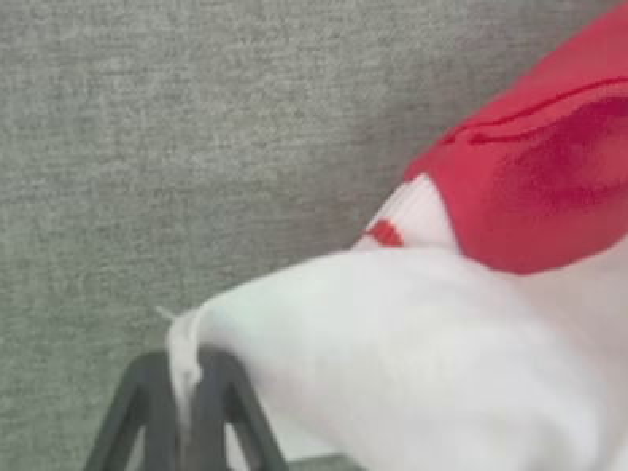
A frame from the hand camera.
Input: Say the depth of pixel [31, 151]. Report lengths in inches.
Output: 6 inches.
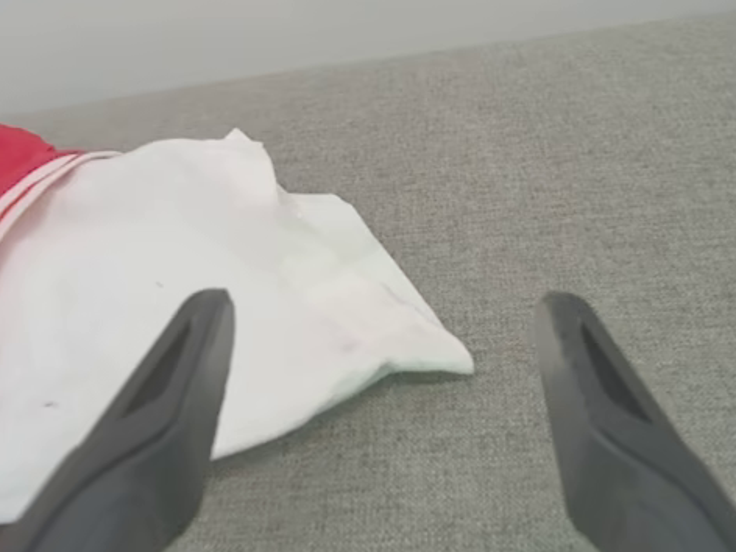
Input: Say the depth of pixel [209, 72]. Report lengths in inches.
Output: 20 inches.
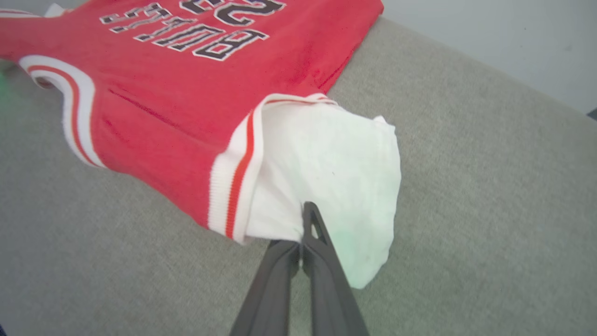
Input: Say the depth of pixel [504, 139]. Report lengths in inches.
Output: 7 inches.
